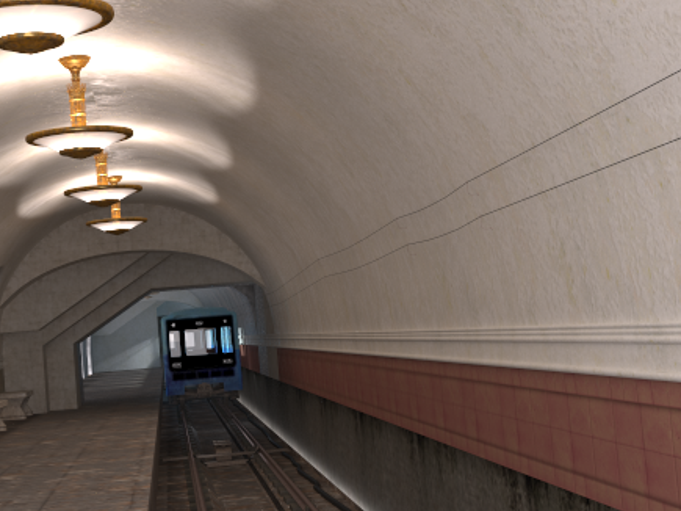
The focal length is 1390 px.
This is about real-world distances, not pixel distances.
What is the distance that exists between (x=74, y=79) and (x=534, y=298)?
239 inches

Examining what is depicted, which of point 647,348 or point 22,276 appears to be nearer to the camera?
point 647,348

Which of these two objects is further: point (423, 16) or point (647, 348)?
point (423, 16)

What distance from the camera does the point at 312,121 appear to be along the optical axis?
12.3 metres

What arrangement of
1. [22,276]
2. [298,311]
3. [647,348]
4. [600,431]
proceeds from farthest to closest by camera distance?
[22,276] → [298,311] → [600,431] → [647,348]

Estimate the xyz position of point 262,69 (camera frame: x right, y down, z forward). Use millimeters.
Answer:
(-664, -1572, 11704)

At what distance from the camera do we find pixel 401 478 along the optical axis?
14470 mm

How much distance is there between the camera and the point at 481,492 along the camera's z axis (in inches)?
424

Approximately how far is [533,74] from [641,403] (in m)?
1.67

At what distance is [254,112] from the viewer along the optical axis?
44.9 feet

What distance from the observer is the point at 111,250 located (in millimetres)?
27005

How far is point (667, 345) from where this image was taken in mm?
6224

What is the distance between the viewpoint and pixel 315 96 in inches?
448

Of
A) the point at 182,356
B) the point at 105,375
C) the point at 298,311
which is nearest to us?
the point at 298,311

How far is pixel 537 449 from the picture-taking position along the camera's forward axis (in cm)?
861

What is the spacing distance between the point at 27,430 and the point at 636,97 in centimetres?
1838

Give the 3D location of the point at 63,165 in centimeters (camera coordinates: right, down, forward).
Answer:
(-400, -130, 1978)

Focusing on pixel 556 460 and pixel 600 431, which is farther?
pixel 556 460

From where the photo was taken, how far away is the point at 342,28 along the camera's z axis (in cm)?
913

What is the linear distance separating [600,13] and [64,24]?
3.41m

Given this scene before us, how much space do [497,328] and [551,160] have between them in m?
2.24

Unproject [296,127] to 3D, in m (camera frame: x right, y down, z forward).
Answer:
(-0.42, -1.20, 13.06)

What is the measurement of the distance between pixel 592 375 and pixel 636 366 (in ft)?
2.44
